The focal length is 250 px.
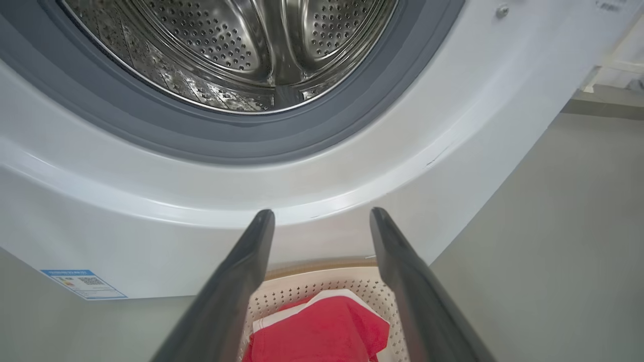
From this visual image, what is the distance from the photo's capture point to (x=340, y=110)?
8.59 inches

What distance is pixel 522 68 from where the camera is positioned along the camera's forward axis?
0.628 feet

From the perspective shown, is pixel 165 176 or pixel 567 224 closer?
pixel 165 176

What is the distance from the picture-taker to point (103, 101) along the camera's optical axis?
0.186 m

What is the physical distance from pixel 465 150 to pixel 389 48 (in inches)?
4.96

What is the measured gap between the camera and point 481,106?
0.710 ft

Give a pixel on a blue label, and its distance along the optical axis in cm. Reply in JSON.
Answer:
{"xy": [83, 283], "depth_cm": 34.1}

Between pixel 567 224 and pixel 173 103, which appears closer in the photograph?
pixel 173 103

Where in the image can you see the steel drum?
(236, 50)

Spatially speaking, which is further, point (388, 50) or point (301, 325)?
point (301, 325)

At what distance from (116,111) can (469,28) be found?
28.3 centimetres

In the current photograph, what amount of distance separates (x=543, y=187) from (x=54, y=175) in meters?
1.040

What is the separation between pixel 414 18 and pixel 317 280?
342 mm

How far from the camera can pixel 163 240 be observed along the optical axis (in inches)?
11.30

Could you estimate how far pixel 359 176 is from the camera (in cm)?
27.5

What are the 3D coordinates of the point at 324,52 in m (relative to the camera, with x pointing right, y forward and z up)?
(0.005, 0.475, 0.241)

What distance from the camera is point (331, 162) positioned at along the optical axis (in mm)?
260

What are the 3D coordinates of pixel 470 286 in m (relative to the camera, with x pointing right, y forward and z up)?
(0.297, 0.482, -0.222)

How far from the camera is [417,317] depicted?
0.062 metres

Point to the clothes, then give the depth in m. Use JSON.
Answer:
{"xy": [322, 327], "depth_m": 0.306}
